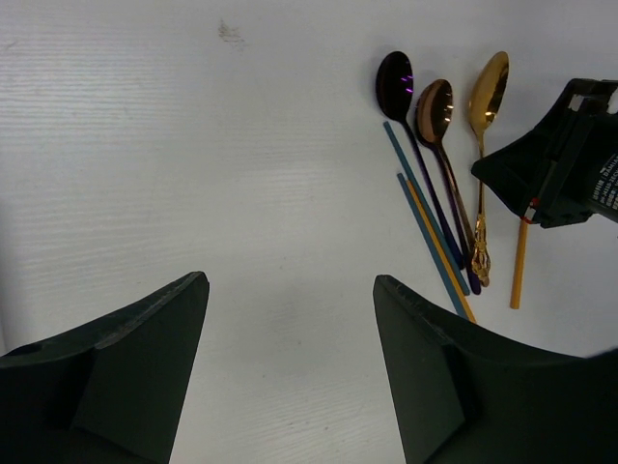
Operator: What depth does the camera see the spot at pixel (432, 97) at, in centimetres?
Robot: ~29.8 centimeters
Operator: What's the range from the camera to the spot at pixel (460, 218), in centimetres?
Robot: ~35.4 centimeters
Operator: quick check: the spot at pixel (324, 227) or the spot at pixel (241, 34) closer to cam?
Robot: the spot at pixel (241, 34)
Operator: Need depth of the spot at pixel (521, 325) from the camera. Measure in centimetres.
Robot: ~40.4 centimeters
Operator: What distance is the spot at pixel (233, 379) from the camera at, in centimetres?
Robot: ~30.0 centimeters
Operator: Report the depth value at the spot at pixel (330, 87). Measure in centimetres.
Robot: ~29.6 centimeters
